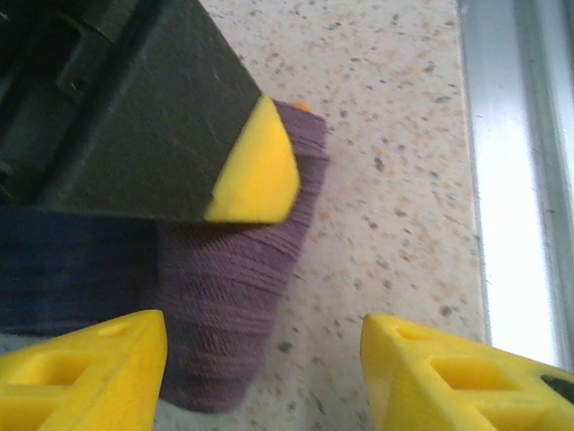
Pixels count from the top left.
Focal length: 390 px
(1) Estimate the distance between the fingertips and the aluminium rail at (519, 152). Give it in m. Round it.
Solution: About 0.10 metres.
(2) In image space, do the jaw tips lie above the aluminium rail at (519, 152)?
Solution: No.
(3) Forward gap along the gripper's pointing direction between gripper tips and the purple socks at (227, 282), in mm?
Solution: About 19 millimetres.
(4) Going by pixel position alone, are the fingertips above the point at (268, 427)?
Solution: Yes.
